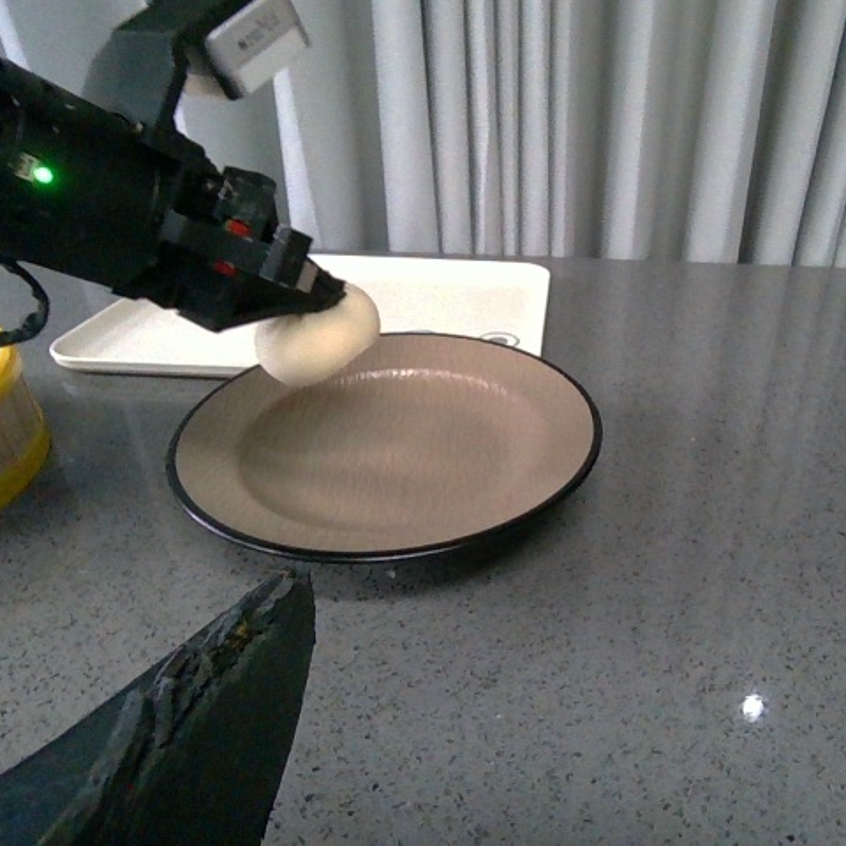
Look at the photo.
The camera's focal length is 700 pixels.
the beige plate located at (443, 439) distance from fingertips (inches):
12
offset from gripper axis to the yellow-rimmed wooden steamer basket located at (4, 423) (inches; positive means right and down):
[-12, 5]
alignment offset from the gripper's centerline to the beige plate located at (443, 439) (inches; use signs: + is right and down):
[-2, 5]
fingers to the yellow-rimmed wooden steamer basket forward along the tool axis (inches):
10
